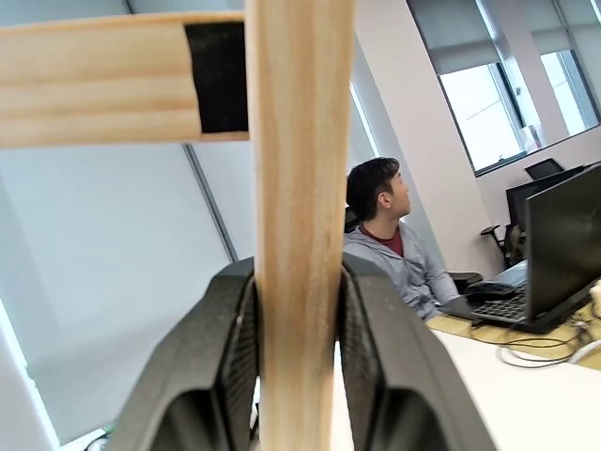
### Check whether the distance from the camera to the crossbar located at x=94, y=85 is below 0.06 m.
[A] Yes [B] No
[B]

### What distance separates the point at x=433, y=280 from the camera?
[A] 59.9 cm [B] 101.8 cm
[B]

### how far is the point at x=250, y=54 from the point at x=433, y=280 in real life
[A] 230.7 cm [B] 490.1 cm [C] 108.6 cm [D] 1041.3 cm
[C]

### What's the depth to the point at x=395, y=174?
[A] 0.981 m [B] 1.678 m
[A]

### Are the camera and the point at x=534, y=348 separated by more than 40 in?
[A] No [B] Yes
[A]

